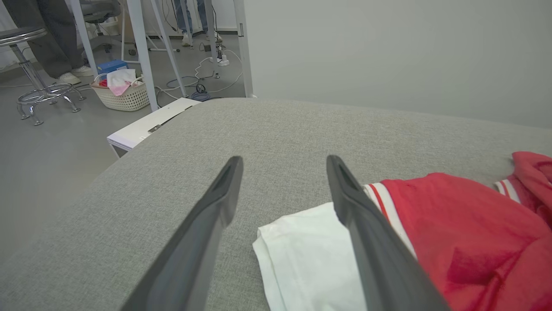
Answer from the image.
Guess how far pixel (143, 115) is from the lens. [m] 1.169 metres
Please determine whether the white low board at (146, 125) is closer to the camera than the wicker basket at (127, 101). Yes
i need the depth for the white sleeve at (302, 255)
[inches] 6.6 inches
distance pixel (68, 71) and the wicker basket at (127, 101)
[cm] 104.9 centimetres
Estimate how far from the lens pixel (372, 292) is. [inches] 2.3 inches
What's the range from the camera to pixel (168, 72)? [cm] 174.1 centimetres
